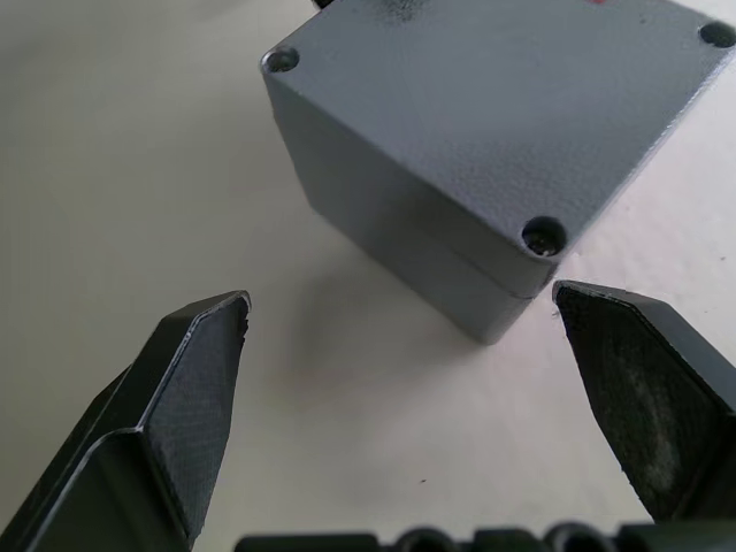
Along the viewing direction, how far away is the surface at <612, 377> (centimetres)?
8.0 cm
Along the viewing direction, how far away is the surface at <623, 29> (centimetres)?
9.6 cm
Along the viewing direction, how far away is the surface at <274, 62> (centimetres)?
10.1 cm
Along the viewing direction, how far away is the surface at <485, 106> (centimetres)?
9.2 cm
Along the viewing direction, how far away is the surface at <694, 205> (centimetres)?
14.8 cm
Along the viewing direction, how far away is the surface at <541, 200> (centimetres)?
8.2 cm
